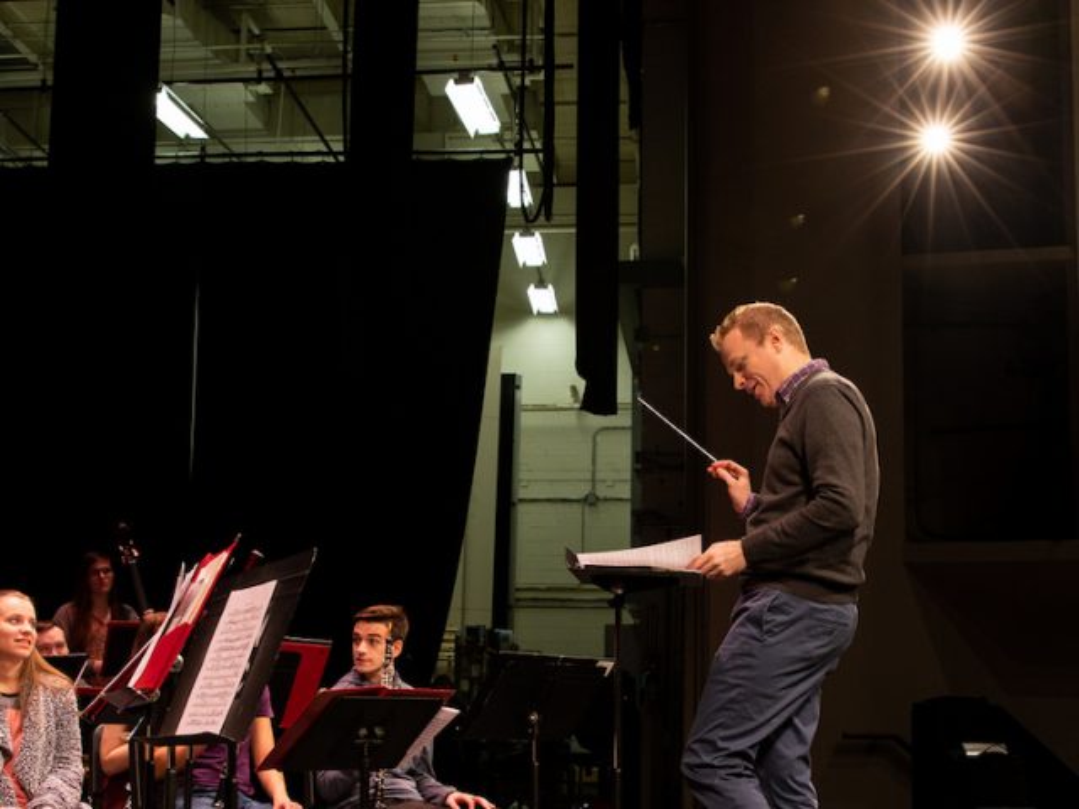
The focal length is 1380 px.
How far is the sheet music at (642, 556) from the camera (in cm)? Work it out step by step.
Endpoints: (569, 565), (702, 549)
Physical size ≈ 32.3 cm
Size in pixels = √((702 - 569)² + (565 - 549)²) = 134 px
Depth = focal length · physical size / size in pixels = 1380 · 32.3 / 134 = 332.6 cm
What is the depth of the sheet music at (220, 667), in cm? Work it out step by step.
Endpoints: (256, 585), (197, 734)
Physical size ≈ 27.6 cm
Size in pixels = √((256 - 197)² + (734 - 585)²) = 160 px
Depth = focal length · physical size / size in pixels = 1380 · 27.6 / 160 = 238.1 cm
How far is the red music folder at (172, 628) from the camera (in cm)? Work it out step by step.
Endpoints: (238, 534), (114, 714)
Physical size ≈ 39.7 cm
Size in pixels = √((238 - 114)² + (714 - 534)²) = 219 px
Depth = focal length · physical size / size in pixels = 1380 · 39.7 / 219 = 250.2 cm
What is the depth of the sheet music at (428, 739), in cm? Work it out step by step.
Endpoints: (453, 707), (398, 768)
Physical size ≈ 24.8 cm
Size in pixels = √((453 - 398)² + (768 - 707)²) = 82 px
Depth = focal length · physical size / size in pixels = 1380 · 24.8 / 82 = 417.4 cm
